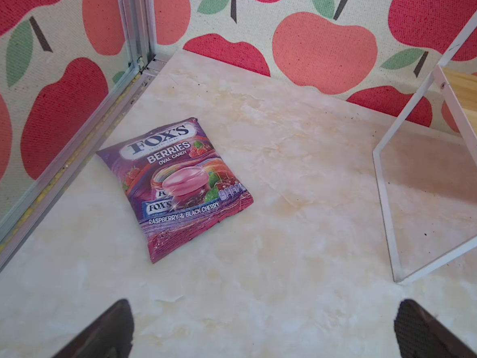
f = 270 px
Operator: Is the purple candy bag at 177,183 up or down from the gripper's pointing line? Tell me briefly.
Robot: Shift down.
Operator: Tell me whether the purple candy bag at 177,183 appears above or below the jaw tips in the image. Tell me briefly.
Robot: The purple candy bag at 177,183 appears above the jaw tips in the image.
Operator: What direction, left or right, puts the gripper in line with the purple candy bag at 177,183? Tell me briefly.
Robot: My answer: left.
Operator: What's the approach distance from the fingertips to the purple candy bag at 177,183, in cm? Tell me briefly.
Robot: Roughly 20.6 cm.
